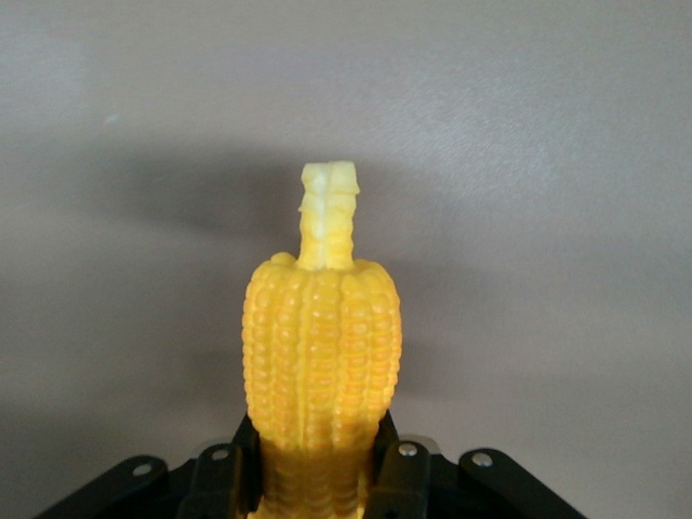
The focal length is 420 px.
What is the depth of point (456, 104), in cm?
17.1
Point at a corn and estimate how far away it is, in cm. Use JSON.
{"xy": [320, 313], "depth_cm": 11.8}
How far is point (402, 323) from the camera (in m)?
0.193
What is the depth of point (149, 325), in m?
0.199
